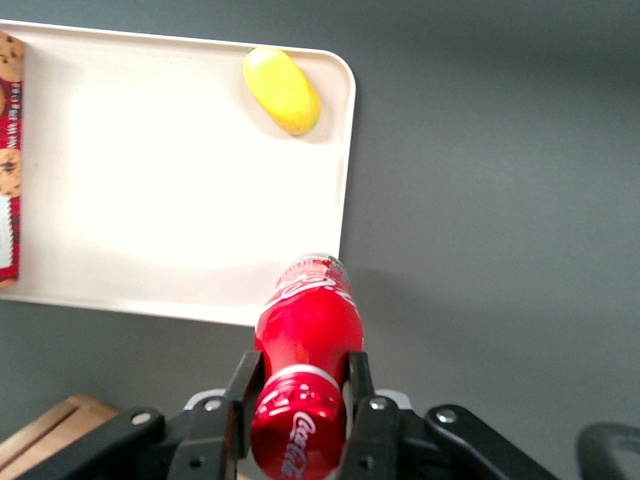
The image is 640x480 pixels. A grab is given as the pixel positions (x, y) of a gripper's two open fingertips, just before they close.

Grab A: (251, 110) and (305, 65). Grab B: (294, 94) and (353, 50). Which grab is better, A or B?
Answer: A

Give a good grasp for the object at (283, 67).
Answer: [[256, 118], [312, 71]]

